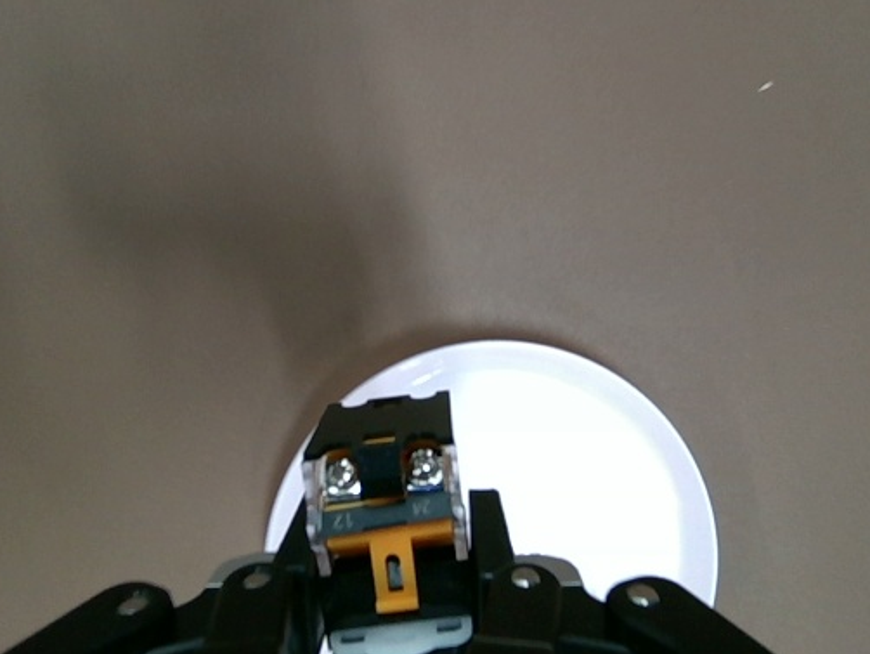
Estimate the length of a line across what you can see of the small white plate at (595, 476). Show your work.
Actual span: about 15.4 cm
Edges: (436, 348), (715, 591)
Span in pixels = sqrt((715 - 436)^2 + (591 - 348)^2) = 370 px
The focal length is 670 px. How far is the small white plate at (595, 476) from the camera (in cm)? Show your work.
Distance = focal length * actual span / span in pixels = 670 * 15.4 / 370 = 27.9 cm
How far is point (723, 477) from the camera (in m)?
0.294
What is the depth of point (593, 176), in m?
0.287
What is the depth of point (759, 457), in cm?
29.5
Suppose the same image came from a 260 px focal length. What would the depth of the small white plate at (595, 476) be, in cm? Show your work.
Distance = focal length * actual span / span in pixels = 260 * 15.4 / 370 = 10.8 cm
